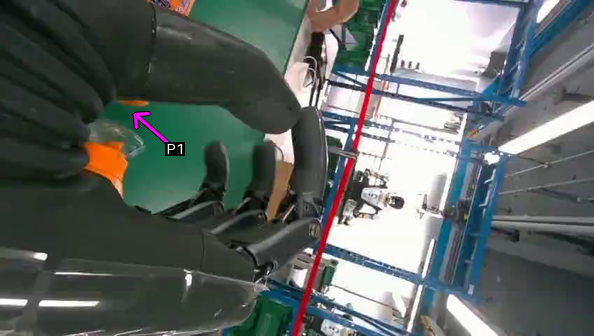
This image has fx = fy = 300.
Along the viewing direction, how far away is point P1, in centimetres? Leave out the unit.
39.6

